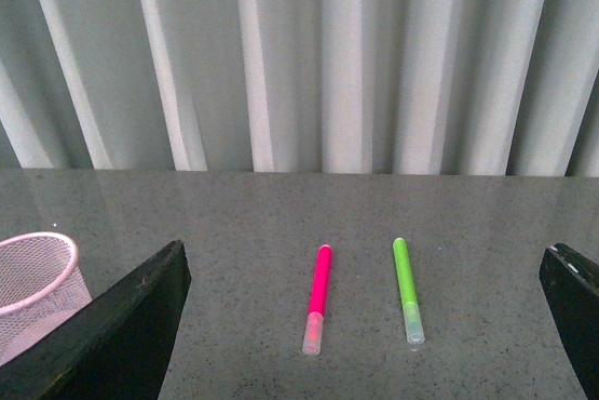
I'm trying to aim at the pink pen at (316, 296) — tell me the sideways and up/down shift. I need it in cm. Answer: left: 1.4; down: 26.0
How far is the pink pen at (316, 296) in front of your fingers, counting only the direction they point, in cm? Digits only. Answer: 22.2
